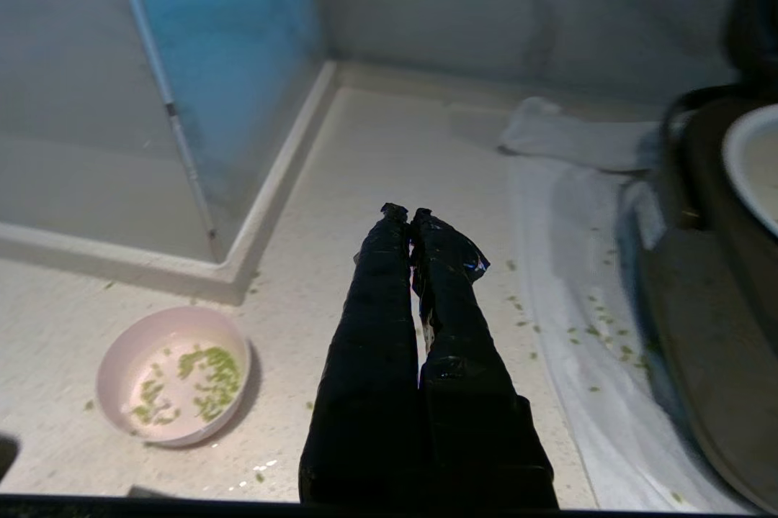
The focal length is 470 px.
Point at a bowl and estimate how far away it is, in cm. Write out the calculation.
Position in the image: (130, 352)
Edge pixels: (144, 442), (205, 307)
Size in the image = √((205 − 144)² + (442 − 307)²) = 148 px
Physical size ≈ 11.7 cm
Depth = focal length × physical size ÷ size in the image = 470 × 11.7 ÷ 148 = 37.2 cm
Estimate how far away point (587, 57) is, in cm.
61.9
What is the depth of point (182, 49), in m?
0.31
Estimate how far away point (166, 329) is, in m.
0.42
